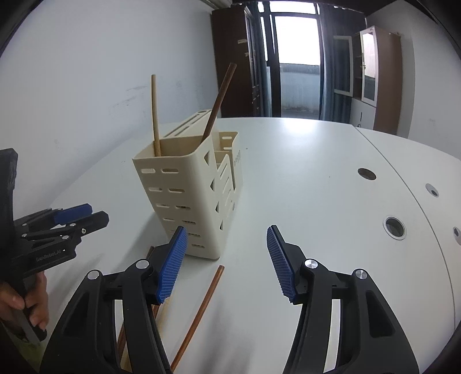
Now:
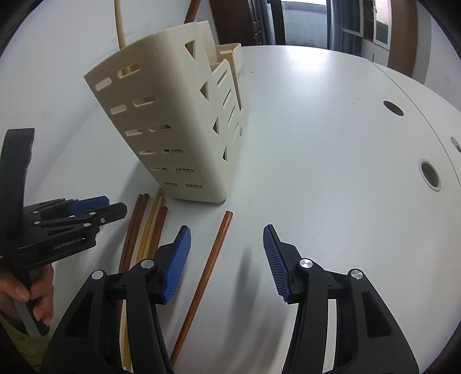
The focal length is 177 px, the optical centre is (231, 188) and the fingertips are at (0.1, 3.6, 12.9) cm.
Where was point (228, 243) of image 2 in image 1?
[220, 289]
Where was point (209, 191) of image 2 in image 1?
[208, 250]
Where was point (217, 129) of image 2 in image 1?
[218, 209]
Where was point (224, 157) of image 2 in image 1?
[221, 228]
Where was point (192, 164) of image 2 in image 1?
[199, 232]
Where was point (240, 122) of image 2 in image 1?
[233, 200]
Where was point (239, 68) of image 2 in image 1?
[235, 155]
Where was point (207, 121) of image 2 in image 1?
[213, 205]
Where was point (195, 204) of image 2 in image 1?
[197, 259]
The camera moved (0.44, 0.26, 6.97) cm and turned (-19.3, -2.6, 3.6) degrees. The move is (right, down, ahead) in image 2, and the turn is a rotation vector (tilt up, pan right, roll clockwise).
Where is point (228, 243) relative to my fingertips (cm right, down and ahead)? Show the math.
In image 1: (220, 289)
Lens distortion: too large to triangulate
Depth by eye ≈ 15.7 cm
Right of the camera ≈ -0.3 cm
Down from the camera ≈ 5.1 cm
From the fingertips = (right, down, depth) − fingertips = (-0.3, 5.1, 15.7) − (0.1, 3.6, 12.9) = (-0.4, 1.5, 2.8) cm
Would the fingertips close on that exact spot? no
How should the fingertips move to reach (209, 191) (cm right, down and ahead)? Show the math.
In image 1: (208, 250)
Lens distortion: small
With the camera's turn undone = (208, 250) rotated by (19.3, 2.6, -3.6) degrees = (219, 189)
Disparity in x = 219 − 209 = 10 px
Pixels from centre = 219 − 231 = -12 px
Depth = (focal length × move right − pixels from centre × move ahead) ÷ disparity = (177 × 0.44 − (-12) × 6.97) ÷ 10 = (77.88 − (-83.64)) ÷ 10 = 161.52 ÷ 10 = 16.2 cm
Right of the camera = (x − centre x) × depth ÷ focal length = (209 − 231) × 16.2 ÷ 177 = -2.0 cm
Down from the camera = (y − centre y) × depth ÷ focal length = (191 − 188) × 16.2 ÷ 177 = 0.3 cm
From the fingertips = (right, down, depth) − fingertips = (-2.0, 0.3, 16.2) − (0.1, 3.6, 12.9) = (-2.1, -3.3, 3.3) cm
Would the fingertips close on that exact spot? no
